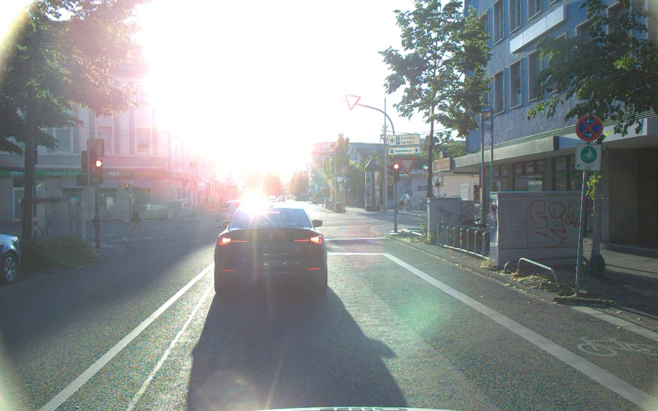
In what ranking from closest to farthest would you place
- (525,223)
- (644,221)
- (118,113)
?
(525,223) < (118,113) < (644,221)

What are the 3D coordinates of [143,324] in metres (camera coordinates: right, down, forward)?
(-2.38, 1.46, 6.91)

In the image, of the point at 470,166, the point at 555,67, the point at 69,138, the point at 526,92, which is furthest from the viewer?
the point at 69,138

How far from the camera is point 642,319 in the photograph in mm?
7372

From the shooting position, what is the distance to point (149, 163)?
148ft

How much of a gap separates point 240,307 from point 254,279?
0.49 metres

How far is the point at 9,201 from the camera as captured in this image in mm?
40353

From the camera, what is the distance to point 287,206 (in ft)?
30.6

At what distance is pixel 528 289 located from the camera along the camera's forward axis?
9583 mm

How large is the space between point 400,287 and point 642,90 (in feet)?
16.4

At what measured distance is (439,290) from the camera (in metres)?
9.42

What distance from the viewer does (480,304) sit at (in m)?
8.28

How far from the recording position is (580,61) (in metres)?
9.57

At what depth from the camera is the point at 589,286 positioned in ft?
30.6

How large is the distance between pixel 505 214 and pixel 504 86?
1374 centimetres

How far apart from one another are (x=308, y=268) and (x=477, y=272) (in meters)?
5.23

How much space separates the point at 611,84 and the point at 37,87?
1341cm

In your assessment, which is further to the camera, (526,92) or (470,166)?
(470,166)

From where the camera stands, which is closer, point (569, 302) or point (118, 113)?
point (569, 302)

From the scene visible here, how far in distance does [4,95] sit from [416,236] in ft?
48.5

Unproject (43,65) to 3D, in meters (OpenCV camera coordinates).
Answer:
(-6.96, -3.13, 13.24)

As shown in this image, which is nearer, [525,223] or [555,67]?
[555,67]

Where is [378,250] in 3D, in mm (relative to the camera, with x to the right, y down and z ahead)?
(1344, 1411, 17008)
